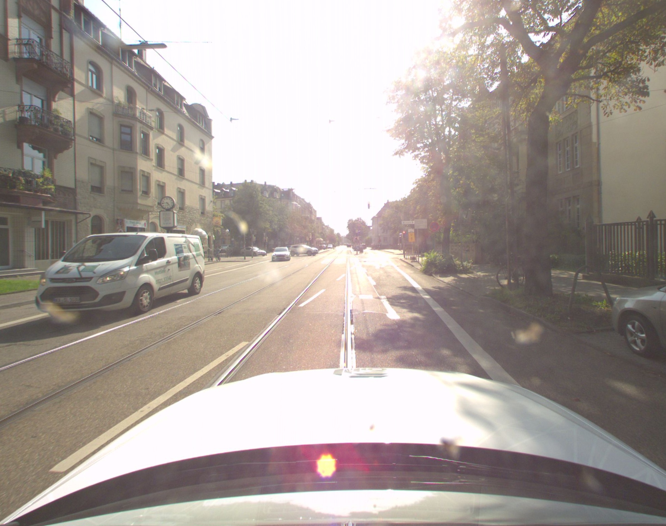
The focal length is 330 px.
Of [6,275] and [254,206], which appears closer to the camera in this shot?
[6,275]

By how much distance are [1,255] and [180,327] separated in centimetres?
1887

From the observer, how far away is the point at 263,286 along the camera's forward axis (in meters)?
12.9

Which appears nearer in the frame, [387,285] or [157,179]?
[387,285]

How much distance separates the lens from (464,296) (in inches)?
388

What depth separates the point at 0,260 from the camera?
1864 centimetres

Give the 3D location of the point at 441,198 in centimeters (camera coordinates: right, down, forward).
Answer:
(598, -344, 1732)

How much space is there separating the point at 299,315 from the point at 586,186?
2102 centimetres

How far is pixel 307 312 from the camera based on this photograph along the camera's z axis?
25.0ft

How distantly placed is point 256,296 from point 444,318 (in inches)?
233

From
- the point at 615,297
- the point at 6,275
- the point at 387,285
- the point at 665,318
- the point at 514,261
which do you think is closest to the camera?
the point at 665,318

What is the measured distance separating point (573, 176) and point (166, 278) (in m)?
23.7

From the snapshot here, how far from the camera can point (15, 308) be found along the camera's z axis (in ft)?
33.6

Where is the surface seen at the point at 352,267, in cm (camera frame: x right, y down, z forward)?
(143, 25, 2236)

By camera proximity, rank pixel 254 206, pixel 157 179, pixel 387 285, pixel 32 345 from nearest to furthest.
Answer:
pixel 32 345
pixel 387 285
pixel 157 179
pixel 254 206

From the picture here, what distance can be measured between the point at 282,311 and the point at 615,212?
21.4m

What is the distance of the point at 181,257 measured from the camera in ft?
32.7

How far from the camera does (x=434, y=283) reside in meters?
13.2

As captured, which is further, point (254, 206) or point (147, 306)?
point (254, 206)

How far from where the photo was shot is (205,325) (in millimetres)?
6597

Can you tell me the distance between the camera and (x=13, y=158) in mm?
17813

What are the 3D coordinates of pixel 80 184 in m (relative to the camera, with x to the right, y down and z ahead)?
(-16.14, -5.05, 22.09)

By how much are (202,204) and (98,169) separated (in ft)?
54.2
